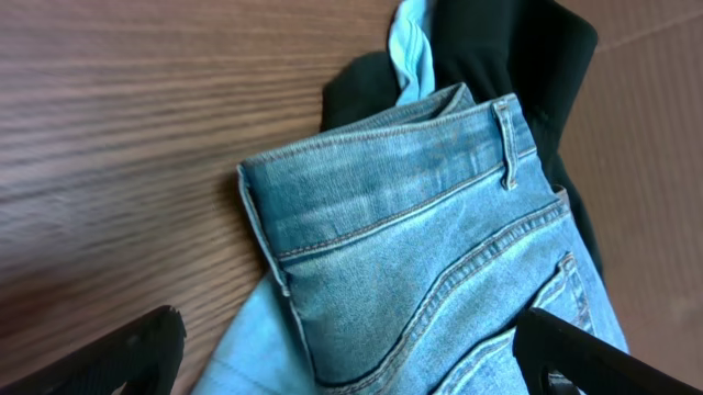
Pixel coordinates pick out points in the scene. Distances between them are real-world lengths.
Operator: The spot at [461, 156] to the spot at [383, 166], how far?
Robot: About 1.9 inches.
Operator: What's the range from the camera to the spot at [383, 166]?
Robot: About 5.7 inches.
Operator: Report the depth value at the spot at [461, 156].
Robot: About 6.8 inches.
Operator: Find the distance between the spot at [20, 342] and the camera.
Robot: About 4.1 inches.
